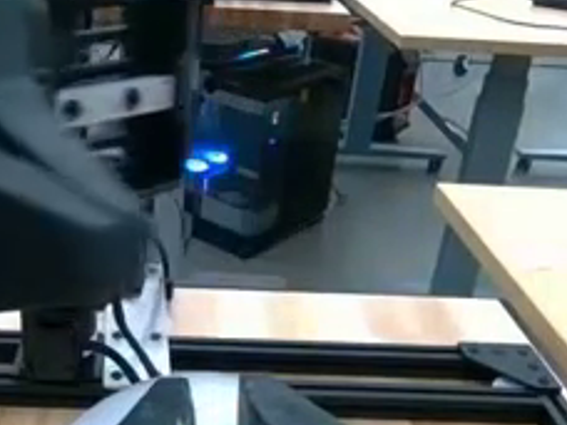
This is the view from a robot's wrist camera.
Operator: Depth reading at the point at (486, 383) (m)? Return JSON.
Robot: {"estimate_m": 0.63}
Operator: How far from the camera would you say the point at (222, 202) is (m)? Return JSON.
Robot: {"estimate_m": 2.36}
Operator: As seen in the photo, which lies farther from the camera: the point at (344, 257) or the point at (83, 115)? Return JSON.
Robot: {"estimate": "point at (344, 257)"}
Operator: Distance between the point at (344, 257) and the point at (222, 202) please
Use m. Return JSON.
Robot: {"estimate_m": 0.39}
